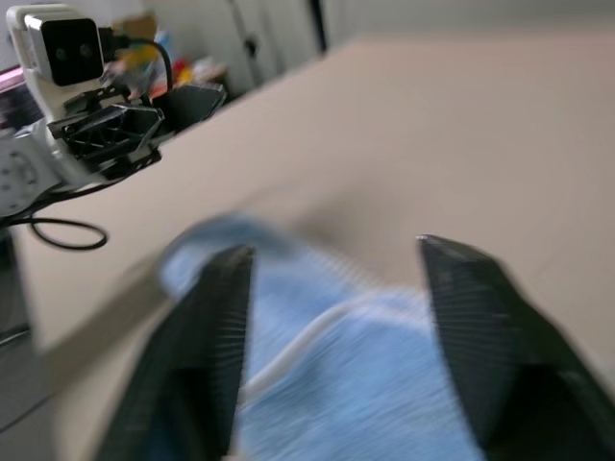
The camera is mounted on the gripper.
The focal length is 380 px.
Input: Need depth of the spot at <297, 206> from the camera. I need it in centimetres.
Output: roughly 38.3 centimetres
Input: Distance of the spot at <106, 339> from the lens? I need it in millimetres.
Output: roughly 311 millimetres
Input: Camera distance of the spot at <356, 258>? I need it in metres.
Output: roughly 0.298 metres
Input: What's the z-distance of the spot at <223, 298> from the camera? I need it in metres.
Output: roughly 0.072 metres
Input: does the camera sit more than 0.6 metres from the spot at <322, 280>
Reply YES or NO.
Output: NO
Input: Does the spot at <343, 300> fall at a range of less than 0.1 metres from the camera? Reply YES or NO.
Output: NO
